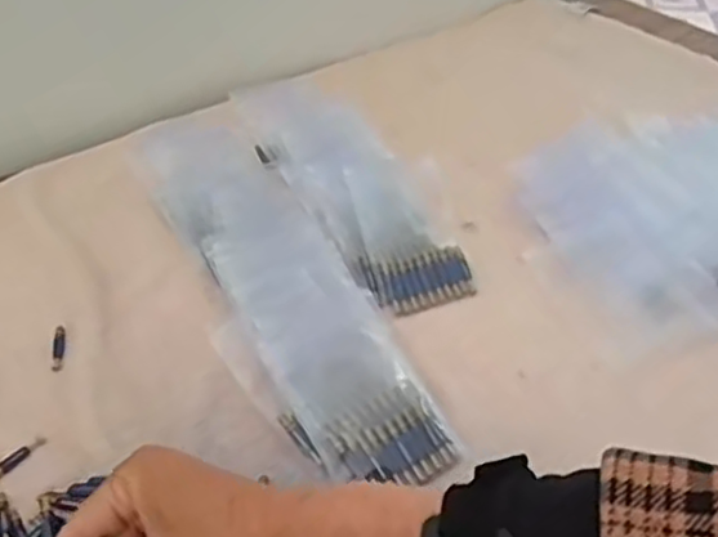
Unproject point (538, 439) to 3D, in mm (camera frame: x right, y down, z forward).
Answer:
(104, 99, 484)

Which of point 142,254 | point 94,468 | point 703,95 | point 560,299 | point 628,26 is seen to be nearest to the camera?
point 94,468

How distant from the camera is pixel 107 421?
0.51m

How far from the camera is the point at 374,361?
1.647ft

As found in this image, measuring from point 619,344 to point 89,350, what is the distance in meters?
0.35

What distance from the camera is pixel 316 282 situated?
0.54m

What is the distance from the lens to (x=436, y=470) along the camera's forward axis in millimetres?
464

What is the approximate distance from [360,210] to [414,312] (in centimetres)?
8.3

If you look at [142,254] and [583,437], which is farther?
[142,254]

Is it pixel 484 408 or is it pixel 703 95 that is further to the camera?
pixel 703 95

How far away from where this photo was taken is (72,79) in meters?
0.73

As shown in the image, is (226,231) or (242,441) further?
(226,231)

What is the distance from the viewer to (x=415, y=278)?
581 mm

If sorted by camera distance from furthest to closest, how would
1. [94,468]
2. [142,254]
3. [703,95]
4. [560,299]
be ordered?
[703,95] > [142,254] > [560,299] > [94,468]

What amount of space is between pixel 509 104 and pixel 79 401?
467 mm

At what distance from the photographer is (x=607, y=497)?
0.962ft

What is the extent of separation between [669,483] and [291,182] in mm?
373

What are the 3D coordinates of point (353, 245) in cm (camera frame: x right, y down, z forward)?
(-0.4, -1.6, 58.7)

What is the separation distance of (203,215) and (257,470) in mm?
224

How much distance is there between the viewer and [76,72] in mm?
731

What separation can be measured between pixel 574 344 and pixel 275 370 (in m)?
0.20

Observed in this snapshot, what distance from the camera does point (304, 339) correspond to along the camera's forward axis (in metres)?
0.51

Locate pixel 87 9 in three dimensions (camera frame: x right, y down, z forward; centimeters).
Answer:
(-23.2, -22.1, 71.0)
